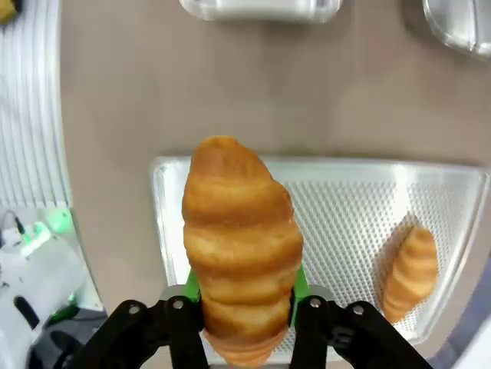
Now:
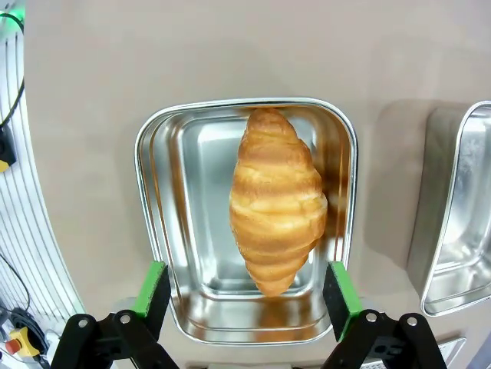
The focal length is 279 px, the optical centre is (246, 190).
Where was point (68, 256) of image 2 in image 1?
[67, 15]
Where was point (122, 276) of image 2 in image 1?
[119, 19]
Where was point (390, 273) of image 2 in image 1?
[390, 27]
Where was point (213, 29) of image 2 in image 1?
out of view
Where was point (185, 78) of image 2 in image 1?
out of view
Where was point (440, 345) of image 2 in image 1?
[464, 169]
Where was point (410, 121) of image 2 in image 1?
out of view
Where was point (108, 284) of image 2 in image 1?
[99, 35]
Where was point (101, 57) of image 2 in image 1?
out of view
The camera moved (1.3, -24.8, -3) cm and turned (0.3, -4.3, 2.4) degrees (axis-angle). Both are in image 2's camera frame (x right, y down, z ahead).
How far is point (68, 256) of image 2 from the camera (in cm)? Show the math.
In image 1: (67, 15)
Lens distortion: too large to triangulate
Estimated depth ≈ 25.5 cm
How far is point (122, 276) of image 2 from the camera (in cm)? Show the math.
In image 1: (119, 19)
Lens distortion: too large to triangulate
Estimated depth ≈ 25.7 cm
